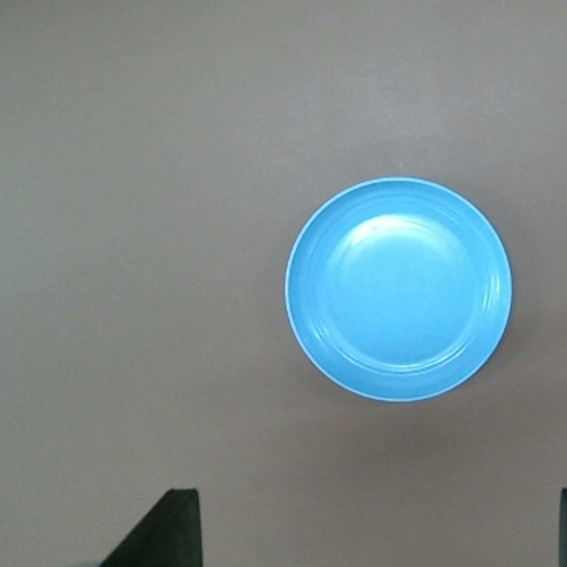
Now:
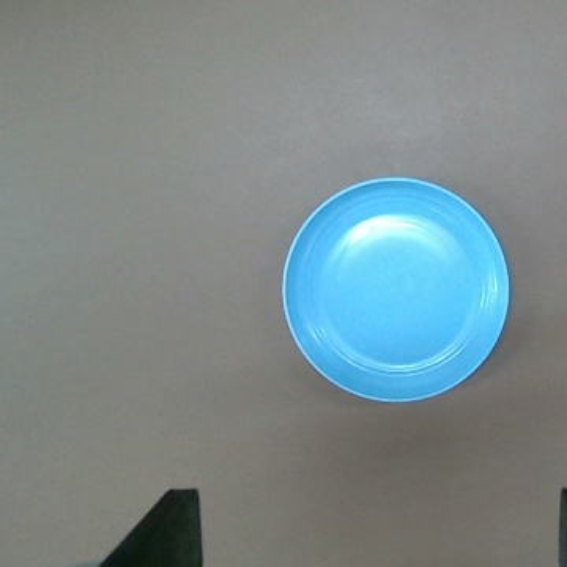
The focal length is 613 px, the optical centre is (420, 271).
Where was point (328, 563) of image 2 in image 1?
[329, 562]
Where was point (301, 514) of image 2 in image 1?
[303, 513]
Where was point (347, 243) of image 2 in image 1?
[349, 243]
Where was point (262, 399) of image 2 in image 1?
[264, 398]
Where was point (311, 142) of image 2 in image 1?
[314, 141]
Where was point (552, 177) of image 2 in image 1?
[555, 177]
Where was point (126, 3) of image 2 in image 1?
[130, 2]
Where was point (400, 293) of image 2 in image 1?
[403, 293]
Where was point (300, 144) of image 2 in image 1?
[303, 143]
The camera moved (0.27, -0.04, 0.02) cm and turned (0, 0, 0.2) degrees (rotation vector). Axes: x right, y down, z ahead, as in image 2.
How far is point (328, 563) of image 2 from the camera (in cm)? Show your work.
Same point in image 1: (329, 562)
Lens distortion: small
Without the rotation = (329, 562) rotated by (0, 0, -0.2) degrees = (330, 562)
Shift in x = 330 - 328 = 2 px, too small to triangulate
Depth ≈ 58.2 cm
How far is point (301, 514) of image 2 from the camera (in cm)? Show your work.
Same point in image 1: (303, 513)
Lens distortion: small
Without the rotation = (303, 513) rotated by (0, 0, -0.2) degrees = (304, 513)
Shift in x = 304 - 301 = 3 px, too small to triangulate
Depth ≈ 57.7 cm
